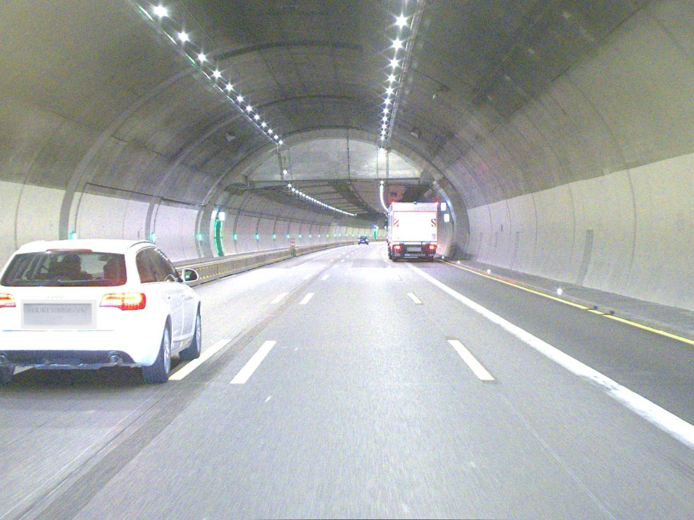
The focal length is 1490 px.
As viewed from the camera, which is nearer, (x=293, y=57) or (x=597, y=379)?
(x=597, y=379)

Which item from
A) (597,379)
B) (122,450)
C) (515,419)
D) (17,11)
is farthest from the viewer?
(17,11)

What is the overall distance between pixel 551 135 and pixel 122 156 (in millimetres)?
17404

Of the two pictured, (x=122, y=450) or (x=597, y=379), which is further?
(x=597, y=379)

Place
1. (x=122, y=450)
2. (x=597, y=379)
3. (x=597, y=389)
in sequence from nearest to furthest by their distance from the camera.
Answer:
(x=122, y=450), (x=597, y=389), (x=597, y=379)

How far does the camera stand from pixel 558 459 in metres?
10.2

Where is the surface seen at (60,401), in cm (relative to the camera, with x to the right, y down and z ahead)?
(-259, 126, 1345)

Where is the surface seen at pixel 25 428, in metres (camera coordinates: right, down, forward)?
(-2.52, 1.31, 11.67)

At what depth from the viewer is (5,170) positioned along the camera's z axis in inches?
1599

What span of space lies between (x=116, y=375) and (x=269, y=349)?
19.6 feet

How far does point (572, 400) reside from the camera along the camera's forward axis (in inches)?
551

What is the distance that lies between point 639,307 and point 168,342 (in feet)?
56.2

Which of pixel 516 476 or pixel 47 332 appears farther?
pixel 47 332

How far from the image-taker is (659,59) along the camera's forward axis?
1082 inches

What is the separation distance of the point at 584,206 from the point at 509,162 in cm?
1693

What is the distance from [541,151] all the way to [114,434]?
40.4 m

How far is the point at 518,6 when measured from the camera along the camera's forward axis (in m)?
33.4

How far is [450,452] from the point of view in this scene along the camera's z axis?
10.5 metres

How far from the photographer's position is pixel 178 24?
138 feet

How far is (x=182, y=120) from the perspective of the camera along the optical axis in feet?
196

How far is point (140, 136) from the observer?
182ft

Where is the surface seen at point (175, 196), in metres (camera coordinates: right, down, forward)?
(-8.55, -3.15, 74.34)

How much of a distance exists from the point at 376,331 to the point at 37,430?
39.4ft
